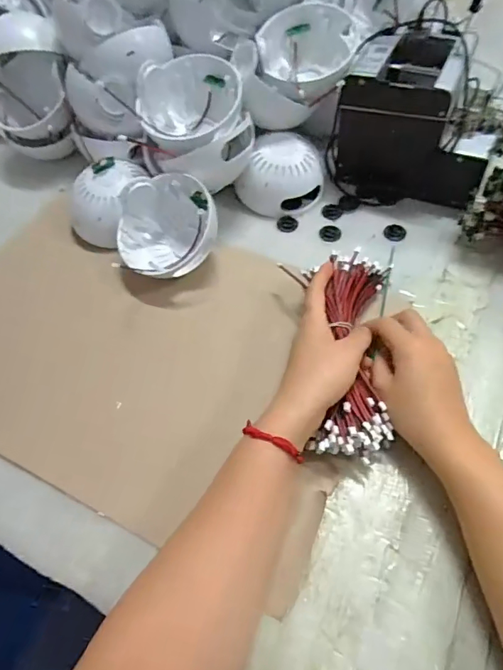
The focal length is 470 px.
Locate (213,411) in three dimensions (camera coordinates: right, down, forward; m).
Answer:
(-0.038, 0.075, 0.468)

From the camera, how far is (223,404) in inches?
18.56

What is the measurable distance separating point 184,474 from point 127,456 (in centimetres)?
5.7

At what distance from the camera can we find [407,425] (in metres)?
0.379

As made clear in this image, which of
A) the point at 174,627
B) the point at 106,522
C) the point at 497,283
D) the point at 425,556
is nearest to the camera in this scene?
the point at 174,627

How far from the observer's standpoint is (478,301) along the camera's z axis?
49.3 cm

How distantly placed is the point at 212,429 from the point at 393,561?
0.631 ft

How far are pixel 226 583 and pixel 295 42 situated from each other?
0.578 metres

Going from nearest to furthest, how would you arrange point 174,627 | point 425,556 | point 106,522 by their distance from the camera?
point 174,627
point 425,556
point 106,522

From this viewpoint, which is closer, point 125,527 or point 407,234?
point 125,527

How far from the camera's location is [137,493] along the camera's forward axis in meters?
0.427

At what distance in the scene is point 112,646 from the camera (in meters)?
0.310

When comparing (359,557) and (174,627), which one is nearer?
(174,627)

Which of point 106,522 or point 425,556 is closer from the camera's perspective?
point 425,556

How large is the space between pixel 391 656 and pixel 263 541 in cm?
11.9

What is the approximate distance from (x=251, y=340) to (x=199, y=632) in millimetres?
267

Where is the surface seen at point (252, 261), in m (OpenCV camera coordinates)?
(0.001, -0.083, 0.535)

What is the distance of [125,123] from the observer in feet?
1.804

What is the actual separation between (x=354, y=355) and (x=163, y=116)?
35.5cm

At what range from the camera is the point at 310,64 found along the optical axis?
581 millimetres

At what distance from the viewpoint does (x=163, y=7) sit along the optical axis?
0.565 m

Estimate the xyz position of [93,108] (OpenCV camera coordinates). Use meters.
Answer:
(-0.182, -0.261, 0.545)

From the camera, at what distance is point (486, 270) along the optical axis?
0.516 metres
